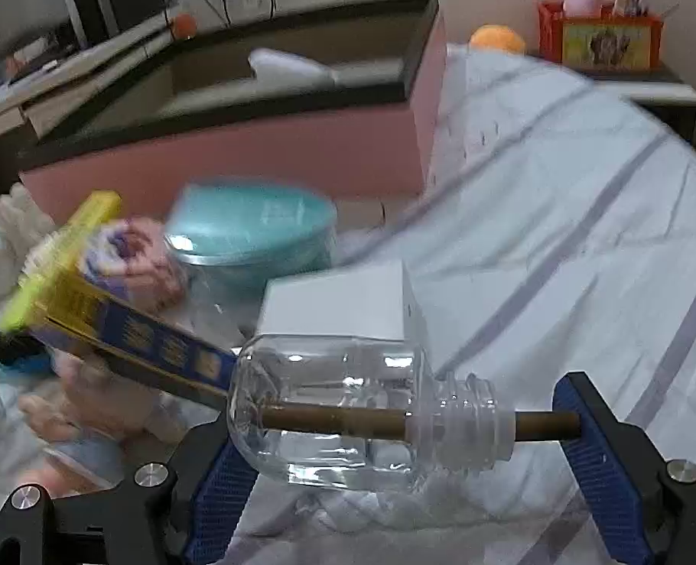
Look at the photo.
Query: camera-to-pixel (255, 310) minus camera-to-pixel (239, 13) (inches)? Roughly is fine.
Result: -43 inches
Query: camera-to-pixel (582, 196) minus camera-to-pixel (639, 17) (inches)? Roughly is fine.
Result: -28 inches
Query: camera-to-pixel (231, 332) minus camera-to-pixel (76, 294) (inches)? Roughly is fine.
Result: 3 inches
